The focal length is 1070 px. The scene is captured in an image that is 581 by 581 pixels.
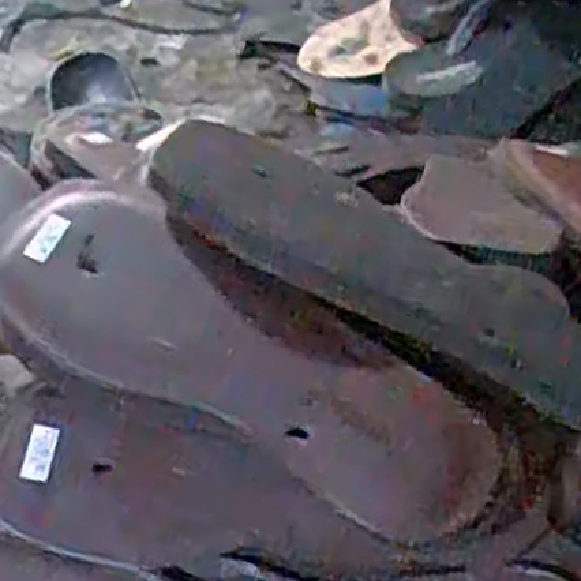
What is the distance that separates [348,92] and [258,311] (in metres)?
0.511

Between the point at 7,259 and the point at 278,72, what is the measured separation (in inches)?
20.17

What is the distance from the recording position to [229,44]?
99.0 cm

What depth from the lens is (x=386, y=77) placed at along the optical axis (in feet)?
3.133

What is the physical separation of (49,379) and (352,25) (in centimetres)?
63.1

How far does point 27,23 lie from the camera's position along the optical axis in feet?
3.397

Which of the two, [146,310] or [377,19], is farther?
[377,19]

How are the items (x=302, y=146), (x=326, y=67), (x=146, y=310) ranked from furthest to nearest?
(x=326, y=67)
(x=302, y=146)
(x=146, y=310)

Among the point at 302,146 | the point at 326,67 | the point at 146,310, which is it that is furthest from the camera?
the point at 326,67

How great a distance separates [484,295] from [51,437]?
21.3 cm

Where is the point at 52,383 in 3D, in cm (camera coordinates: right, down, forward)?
(-10.6, 4.2, 48.5)

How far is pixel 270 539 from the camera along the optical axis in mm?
497

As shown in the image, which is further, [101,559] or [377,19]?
[377,19]

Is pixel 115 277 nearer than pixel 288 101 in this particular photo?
Yes

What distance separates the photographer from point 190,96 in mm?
938

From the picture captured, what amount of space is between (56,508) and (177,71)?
0.546m

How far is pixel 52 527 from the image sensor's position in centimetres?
49.1

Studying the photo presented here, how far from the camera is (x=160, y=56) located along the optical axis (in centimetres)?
96.7

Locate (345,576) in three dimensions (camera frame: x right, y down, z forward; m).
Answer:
(0.026, 0.131, 0.495)

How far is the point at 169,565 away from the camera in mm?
494

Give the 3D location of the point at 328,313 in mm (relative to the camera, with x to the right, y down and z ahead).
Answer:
(16, 10, 464)

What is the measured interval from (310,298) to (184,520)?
0.121m

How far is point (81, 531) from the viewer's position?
19.38 inches
